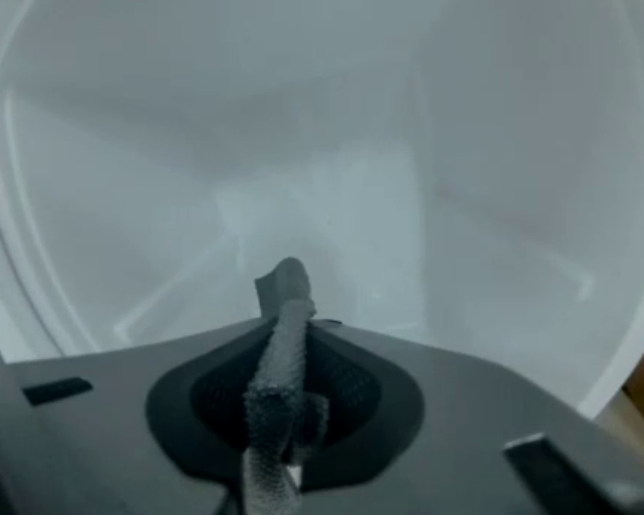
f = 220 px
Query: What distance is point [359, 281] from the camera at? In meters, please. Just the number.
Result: 0.230
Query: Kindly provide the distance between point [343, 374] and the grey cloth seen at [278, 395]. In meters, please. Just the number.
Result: 0.024
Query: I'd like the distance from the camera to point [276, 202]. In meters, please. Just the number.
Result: 0.196
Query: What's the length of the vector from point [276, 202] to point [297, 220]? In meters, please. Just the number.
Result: 0.025
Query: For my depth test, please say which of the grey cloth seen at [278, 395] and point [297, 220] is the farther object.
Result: point [297, 220]
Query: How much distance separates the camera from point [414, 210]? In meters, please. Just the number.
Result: 0.199
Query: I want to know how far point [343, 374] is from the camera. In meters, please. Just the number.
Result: 0.081
